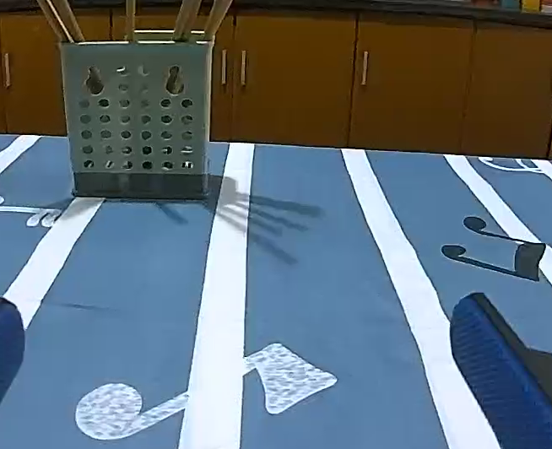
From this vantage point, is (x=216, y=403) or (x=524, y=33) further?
(x=524, y=33)

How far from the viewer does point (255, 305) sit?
33.2 centimetres

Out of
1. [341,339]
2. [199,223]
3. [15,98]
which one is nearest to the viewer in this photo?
[341,339]

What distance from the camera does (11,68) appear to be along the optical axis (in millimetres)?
1456

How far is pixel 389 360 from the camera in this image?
29.1 cm

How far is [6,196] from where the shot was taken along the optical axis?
0.442 m

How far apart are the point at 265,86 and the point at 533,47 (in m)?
0.964

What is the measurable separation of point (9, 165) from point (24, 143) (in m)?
0.073

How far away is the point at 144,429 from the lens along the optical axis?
23.3 cm

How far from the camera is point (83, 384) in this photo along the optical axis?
25.4 centimetres

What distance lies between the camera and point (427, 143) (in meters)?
1.713

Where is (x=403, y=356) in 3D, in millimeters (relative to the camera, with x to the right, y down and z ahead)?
(75, 79, 293)

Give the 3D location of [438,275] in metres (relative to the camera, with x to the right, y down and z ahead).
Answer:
(0.122, 0.040, 0.376)

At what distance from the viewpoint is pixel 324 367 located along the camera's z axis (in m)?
0.284

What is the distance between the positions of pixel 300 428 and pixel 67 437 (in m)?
0.113

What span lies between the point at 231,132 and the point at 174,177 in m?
1.202

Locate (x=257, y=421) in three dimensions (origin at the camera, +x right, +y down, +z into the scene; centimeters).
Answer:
(-0.8, 9.8, 24.5)

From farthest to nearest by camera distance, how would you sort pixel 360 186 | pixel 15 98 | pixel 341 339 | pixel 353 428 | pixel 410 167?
pixel 15 98, pixel 410 167, pixel 360 186, pixel 341 339, pixel 353 428

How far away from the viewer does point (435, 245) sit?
41.8cm

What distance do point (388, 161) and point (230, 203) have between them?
0.219m

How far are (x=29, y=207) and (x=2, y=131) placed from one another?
4.428 ft

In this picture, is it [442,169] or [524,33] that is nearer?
[442,169]

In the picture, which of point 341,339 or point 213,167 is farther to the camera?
point 213,167
